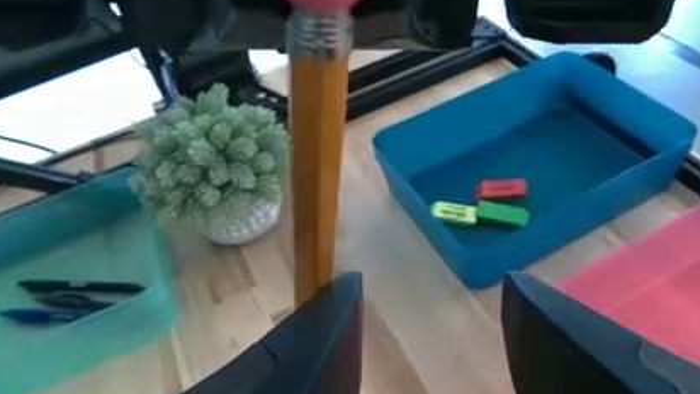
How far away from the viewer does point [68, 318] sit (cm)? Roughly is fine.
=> ~54cm
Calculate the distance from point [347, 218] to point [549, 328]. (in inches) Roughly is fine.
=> ~20in
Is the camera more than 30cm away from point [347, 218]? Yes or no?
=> yes
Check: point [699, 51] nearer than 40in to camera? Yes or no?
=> no
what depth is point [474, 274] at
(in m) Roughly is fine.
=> ~0.47m
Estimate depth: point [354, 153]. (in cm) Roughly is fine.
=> ~65cm
